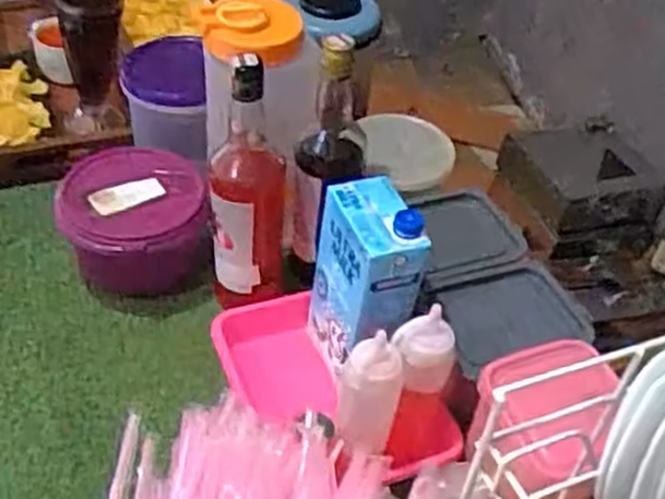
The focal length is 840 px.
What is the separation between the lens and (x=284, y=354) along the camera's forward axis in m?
0.850

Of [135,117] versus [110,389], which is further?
[135,117]

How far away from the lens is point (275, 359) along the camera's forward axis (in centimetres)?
84.8

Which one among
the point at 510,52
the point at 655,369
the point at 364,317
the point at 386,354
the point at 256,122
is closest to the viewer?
the point at 655,369

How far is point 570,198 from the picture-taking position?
198.7 cm

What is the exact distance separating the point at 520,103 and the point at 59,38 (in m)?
1.958

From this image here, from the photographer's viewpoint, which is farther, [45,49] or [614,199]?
[614,199]

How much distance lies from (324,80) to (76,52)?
45.0cm

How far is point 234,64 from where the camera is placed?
726 millimetres

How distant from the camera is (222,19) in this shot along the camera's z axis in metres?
0.778

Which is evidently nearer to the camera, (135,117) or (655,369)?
(655,369)

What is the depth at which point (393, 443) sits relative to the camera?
0.744 meters

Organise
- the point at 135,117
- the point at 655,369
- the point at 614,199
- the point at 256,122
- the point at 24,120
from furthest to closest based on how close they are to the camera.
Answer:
the point at 614,199 → the point at 24,120 → the point at 135,117 → the point at 256,122 → the point at 655,369

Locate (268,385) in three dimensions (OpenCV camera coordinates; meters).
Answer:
(-0.065, 0.138, 0.846)

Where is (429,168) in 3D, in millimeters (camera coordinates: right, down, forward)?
(108, -90, 925)

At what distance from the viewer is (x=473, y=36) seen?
285.5 cm

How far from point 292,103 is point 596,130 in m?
1.551

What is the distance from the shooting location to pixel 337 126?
85.2 centimetres

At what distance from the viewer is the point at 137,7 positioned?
129.9cm

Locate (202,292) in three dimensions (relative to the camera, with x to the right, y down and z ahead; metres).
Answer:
(-0.145, 0.047, 0.932)

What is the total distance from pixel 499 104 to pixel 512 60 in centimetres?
16.3

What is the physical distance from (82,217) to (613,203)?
1.572 metres

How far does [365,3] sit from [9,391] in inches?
22.20
